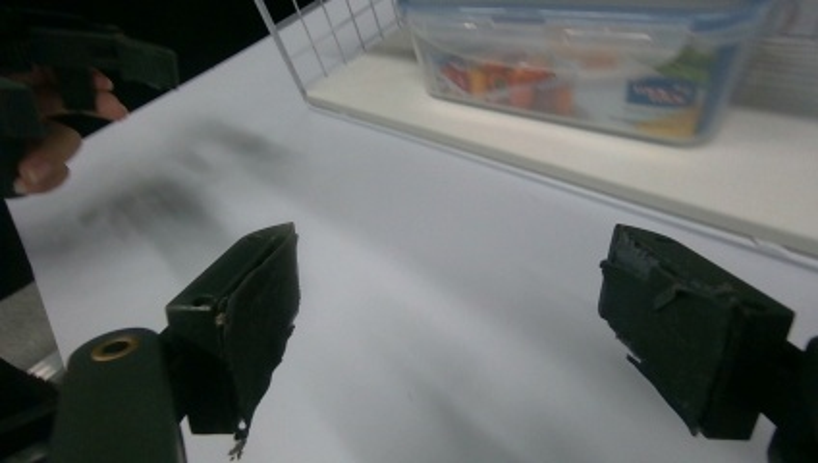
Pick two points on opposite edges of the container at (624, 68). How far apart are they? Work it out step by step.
Real size ~ 17.6 cm
Edges: (423, 72), (739, 72)
Size in the image = 739 - 423 = 316 px
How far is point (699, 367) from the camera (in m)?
0.070
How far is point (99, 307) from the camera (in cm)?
25.9
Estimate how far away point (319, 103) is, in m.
0.355
